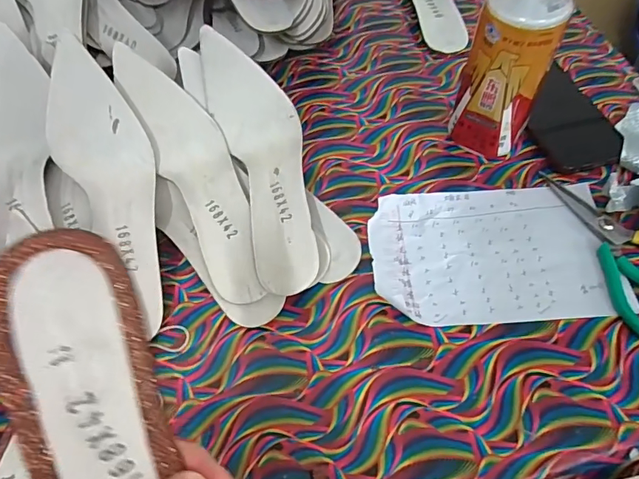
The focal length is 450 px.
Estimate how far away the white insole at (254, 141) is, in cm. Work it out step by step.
Opposite edges: (214, 29), (293, 295)
True size ≈ 24.7 cm
Size in pixels = √((293 - 214)² + (295 - 29)²) = 277 px
Depth = focal length · true size / size in pixels = 450 · 24.7 / 277 = 40.1 cm
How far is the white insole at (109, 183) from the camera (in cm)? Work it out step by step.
Opposite edges: (66, 32), (150, 337)
True size ≈ 27.0 cm
Size in pixels = √((150 - 66)² + (337 - 32)²) = 316 px
Depth = focal length · true size / size in pixels = 450 · 27.0 / 316 = 38.4 cm
